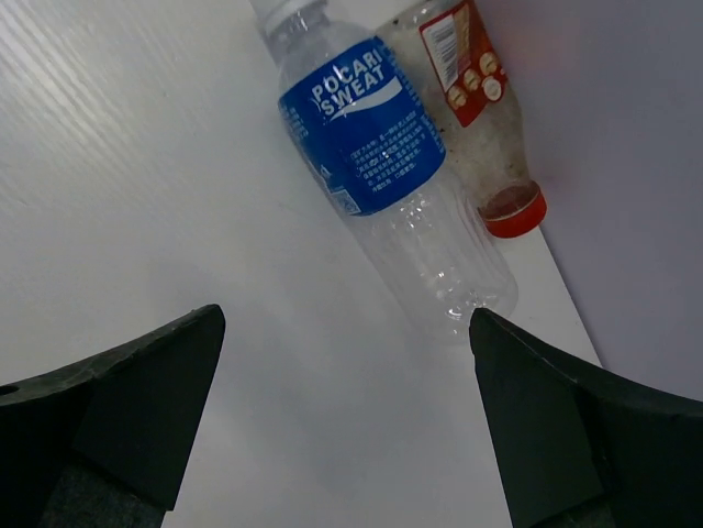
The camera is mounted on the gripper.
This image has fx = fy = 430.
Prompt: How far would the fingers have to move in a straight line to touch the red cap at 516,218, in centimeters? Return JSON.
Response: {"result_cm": 15}

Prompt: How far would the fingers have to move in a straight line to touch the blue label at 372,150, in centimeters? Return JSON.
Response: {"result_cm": 8}

